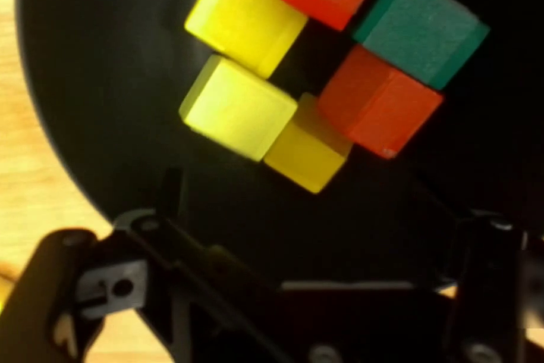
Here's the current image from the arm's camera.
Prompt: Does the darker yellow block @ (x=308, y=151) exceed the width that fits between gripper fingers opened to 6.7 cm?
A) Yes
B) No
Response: B

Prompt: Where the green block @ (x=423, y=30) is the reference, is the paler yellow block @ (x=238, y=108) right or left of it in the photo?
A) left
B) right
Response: A

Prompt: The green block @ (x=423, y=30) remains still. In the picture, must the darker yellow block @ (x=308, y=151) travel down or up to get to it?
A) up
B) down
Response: A

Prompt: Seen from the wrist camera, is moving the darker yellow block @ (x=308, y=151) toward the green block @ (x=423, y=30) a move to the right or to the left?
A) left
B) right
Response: B

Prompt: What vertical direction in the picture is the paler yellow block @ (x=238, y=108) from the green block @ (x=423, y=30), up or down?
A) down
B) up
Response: A

